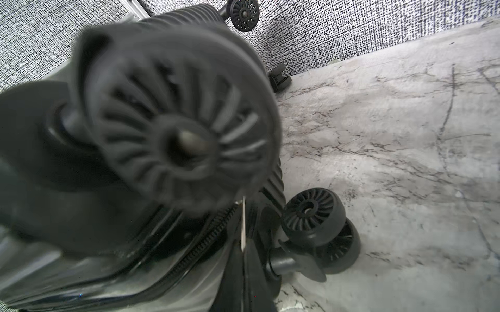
The span of the wheel at (313, 218) from edge to edge is 0.046 meters.
